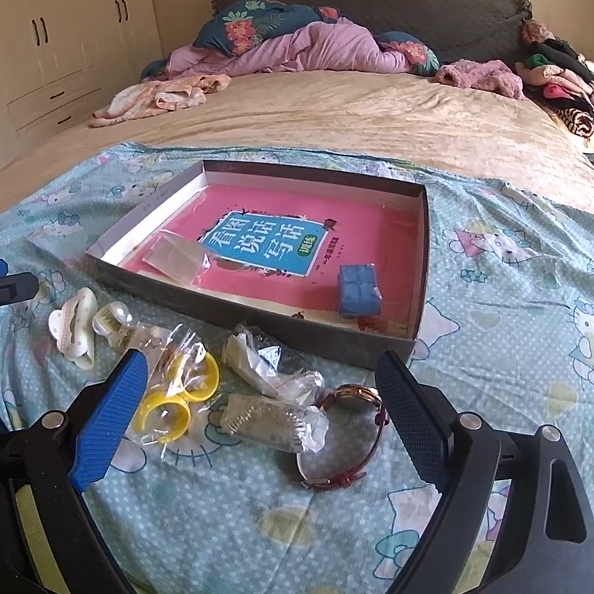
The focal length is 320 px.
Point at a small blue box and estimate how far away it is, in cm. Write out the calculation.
Position in the image: (359, 290)
Endpoints: (339, 290), (379, 290)
Size in the image = 379 − 339 = 40 px
Physical size ≈ 3.0 cm
Depth = focal length × physical size ÷ size in the image = 320 × 3.0 ÷ 40 = 24.0 cm
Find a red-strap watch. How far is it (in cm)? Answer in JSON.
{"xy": [348, 430], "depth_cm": 18.6}
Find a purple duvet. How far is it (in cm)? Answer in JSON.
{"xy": [316, 49], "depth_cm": 120.1}
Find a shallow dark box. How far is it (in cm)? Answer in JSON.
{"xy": [259, 315], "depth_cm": 21.6}
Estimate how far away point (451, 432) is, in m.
0.065
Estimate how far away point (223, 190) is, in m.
0.427
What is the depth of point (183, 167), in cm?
50.6
